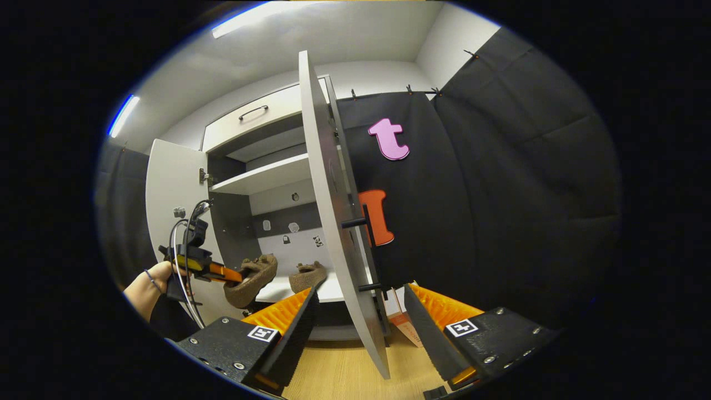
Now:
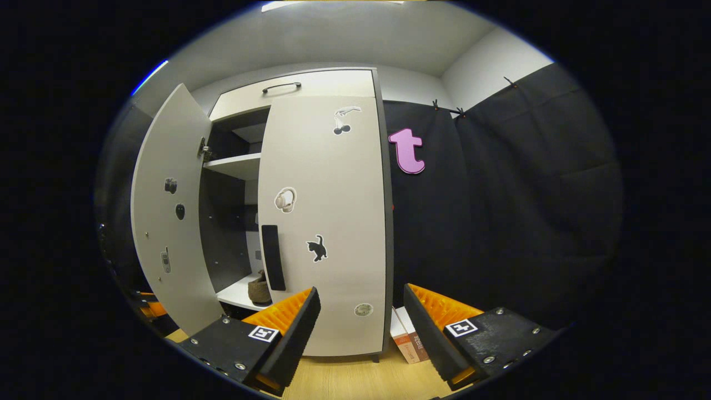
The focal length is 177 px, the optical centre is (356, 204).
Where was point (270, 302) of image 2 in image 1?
hidden
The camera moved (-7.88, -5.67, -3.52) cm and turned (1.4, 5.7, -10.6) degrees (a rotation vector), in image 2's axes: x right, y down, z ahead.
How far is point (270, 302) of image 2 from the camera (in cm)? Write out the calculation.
Same point in image 1: hidden, so can't triangulate
Depth by eye ≈ 44.7 cm
